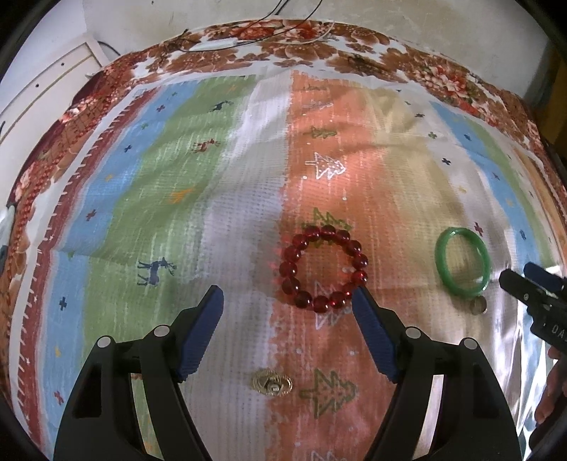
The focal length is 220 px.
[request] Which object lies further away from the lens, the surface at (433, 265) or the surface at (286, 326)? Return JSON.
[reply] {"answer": "surface at (433, 265)"}
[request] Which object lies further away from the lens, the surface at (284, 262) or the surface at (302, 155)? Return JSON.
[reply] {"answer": "surface at (302, 155)"}
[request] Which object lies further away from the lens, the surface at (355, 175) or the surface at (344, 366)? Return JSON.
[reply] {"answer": "surface at (355, 175)"}
